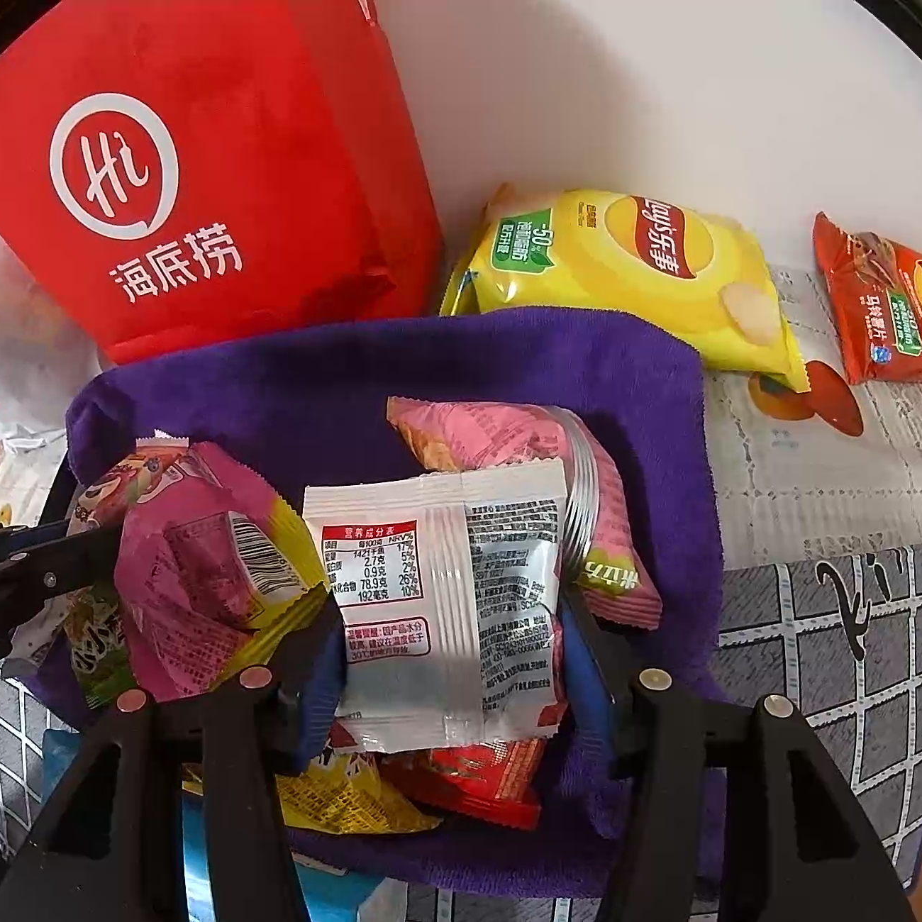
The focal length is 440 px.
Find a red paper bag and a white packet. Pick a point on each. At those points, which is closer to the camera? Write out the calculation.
Red paper bag: pixel (200, 174), depth ~ 11.9 cm
White packet: pixel (445, 568), depth ~ 9.4 cm
Depths: 9.4 < 11.9
Answer: white packet
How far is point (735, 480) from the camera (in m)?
0.162
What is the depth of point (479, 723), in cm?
9.8
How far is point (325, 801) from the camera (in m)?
0.080
